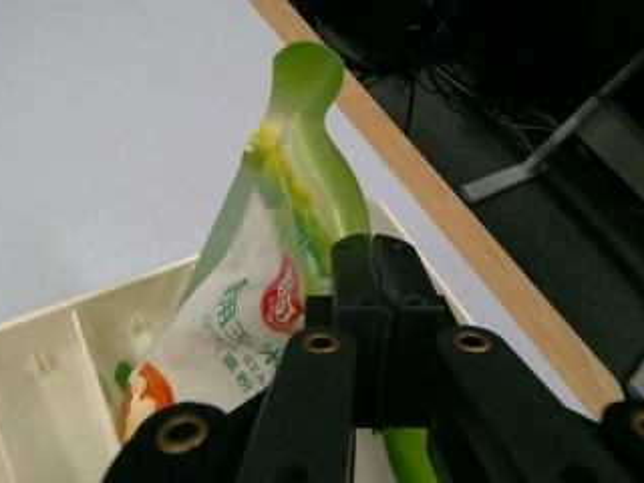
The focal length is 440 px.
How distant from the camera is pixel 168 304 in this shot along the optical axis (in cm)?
26.6

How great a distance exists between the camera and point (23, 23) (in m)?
0.366

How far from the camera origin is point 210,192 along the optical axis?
0.340m

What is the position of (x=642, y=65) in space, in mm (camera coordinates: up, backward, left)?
(553, -1339, -1007)

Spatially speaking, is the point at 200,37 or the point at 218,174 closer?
the point at 218,174

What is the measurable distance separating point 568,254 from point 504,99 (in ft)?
2.415

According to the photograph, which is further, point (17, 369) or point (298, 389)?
point (17, 369)

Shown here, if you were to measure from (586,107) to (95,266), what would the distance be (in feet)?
5.128

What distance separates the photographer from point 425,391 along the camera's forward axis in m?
0.080

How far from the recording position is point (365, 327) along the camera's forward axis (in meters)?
0.080

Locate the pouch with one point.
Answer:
(282,262)

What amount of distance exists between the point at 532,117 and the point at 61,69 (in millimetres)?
1916

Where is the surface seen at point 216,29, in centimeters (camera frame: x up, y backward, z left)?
(21.6, -44.5, 10.7)

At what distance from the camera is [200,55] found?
0.416 meters

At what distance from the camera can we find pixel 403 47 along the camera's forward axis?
1657 millimetres

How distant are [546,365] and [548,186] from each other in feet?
5.139

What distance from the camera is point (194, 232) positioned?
0.318 m

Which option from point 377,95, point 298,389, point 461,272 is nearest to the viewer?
point 298,389
